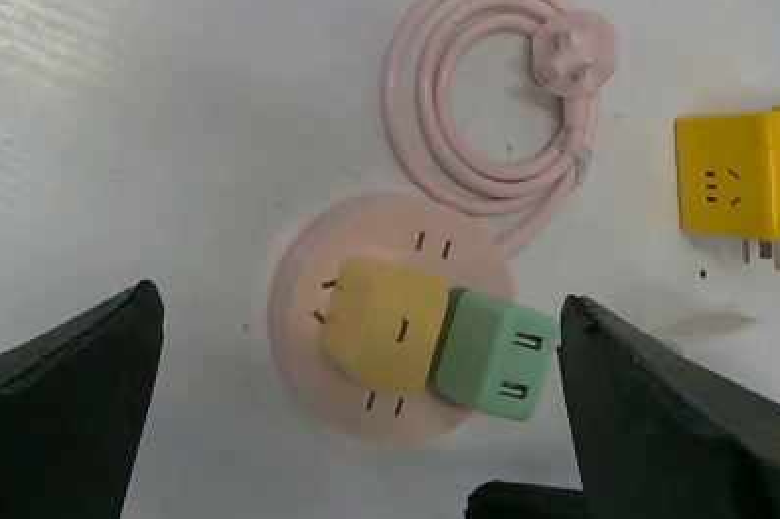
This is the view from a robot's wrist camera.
Operator: If a gradient fades the image to black at its bottom edge, which of the round pink socket or the yellow cube at 386,310 would be dimmed more?
a. the round pink socket
b. the yellow cube
Robot: b
Operator: Once the picture is rotated 180 degrees, which would have the larger top-origin y pixel value, the yellow cube at 386,310 or the round pink socket?
a. the round pink socket
b. the yellow cube
Robot: a
